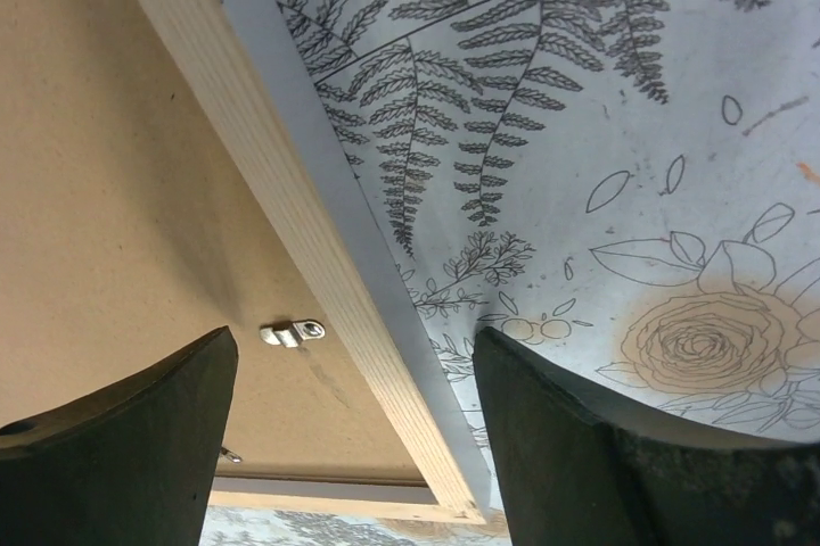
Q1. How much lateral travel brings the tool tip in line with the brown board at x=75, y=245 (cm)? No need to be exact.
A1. 9 centimeters left

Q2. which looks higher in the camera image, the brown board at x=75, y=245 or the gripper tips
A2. the brown board at x=75, y=245

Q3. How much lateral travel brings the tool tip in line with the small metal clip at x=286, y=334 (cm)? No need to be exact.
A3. 2 centimeters left

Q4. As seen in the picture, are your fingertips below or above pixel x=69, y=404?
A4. above

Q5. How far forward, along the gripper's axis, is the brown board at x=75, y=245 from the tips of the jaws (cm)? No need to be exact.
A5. about 3 centimeters

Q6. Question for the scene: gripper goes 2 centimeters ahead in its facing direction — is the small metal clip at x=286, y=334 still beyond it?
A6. no

